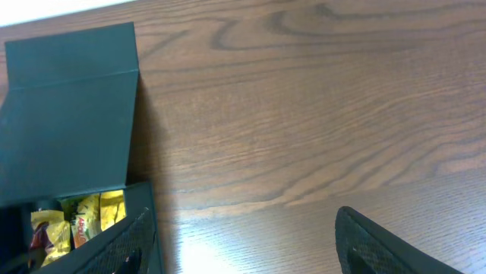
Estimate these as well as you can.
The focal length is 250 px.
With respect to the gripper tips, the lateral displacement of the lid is 245 mm left.
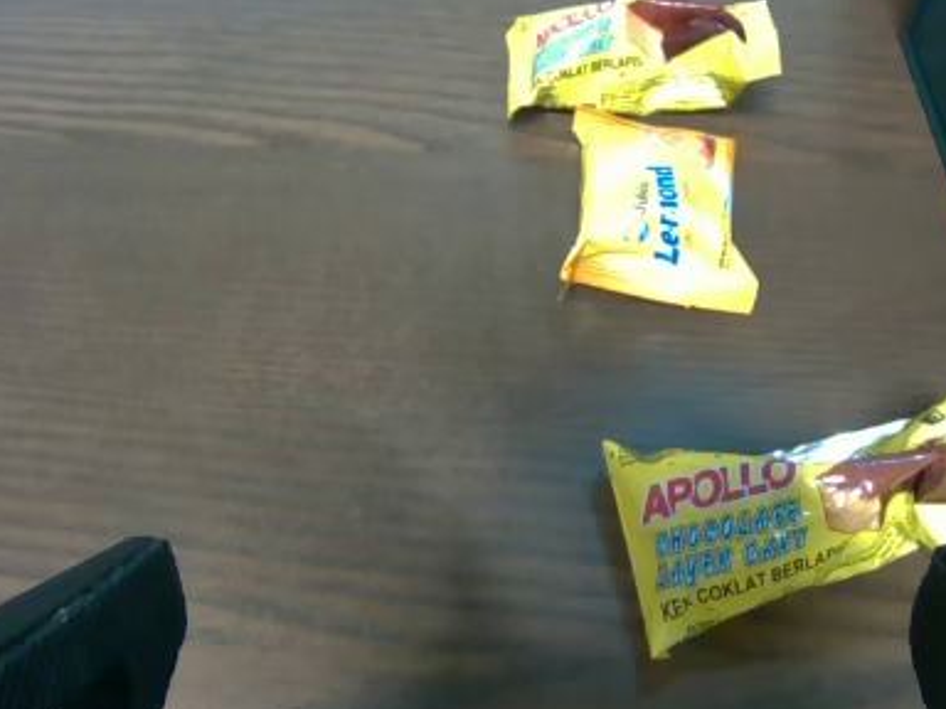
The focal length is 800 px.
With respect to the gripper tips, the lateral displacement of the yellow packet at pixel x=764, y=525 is 52 mm right.
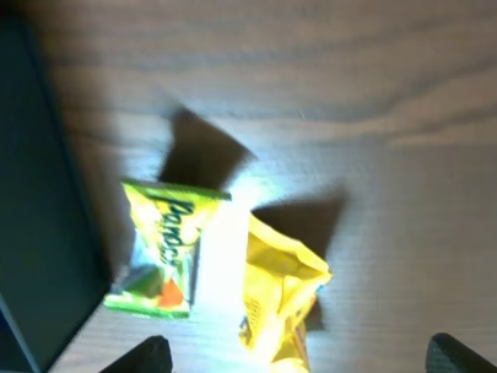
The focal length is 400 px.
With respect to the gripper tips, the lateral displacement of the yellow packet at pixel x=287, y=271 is 4 mm left.
